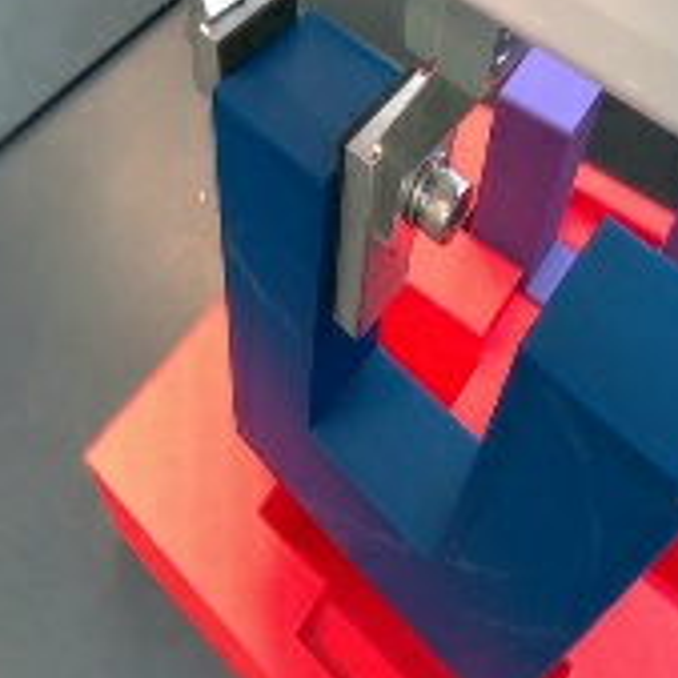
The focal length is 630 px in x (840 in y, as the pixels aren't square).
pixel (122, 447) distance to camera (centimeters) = 23
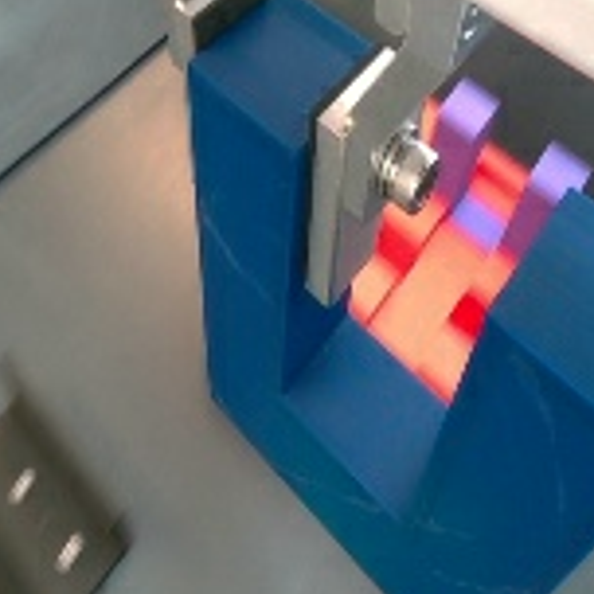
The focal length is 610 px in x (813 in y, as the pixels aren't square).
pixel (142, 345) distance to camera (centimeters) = 46
